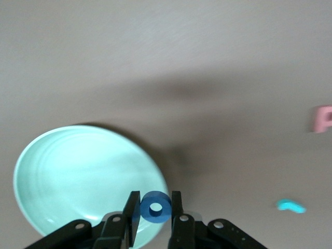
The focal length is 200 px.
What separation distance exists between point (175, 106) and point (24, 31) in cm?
18.8

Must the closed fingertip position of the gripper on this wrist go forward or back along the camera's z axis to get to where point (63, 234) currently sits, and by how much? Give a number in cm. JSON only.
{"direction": "back", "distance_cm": 6.2}

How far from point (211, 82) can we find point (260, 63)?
5.7cm

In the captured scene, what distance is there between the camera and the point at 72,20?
0.216 m

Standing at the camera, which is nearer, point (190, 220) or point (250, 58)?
point (190, 220)

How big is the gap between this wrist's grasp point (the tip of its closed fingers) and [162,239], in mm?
178

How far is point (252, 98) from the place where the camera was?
0.235m

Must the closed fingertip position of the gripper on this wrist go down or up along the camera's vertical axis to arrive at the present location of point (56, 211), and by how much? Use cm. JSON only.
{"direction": "down", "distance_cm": 5.7}

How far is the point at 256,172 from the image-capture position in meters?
0.264

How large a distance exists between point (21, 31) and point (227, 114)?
0.827 ft

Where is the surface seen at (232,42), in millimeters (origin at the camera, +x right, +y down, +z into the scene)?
(71, -92, 217)

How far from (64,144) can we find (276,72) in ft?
0.873

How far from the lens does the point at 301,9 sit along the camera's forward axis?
0.205m

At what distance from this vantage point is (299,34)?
21.2 centimetres

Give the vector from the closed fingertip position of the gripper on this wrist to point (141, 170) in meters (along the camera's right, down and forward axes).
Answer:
(-0.023, -0.006, 0.093)

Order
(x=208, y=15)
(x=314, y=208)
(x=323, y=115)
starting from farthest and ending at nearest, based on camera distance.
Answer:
(x=314, y=208), (x=323, y=115), (x=208, y=15)

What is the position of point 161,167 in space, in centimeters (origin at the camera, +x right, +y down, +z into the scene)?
(-0.9, 5.3, 26.6)

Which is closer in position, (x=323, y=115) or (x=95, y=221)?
(x=323, y=115)

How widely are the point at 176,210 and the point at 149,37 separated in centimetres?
17.7

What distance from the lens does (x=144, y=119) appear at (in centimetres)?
24.7

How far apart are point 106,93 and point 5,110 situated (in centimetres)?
13.3

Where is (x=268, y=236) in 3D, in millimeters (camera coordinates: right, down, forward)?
(149, 162, 295)

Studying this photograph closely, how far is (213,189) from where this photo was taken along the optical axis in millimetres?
274

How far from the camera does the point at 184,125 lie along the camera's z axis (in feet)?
0.812

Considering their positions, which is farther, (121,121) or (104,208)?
(104,208)

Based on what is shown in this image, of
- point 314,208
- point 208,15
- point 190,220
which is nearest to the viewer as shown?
point 190,220

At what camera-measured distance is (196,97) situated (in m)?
0.237
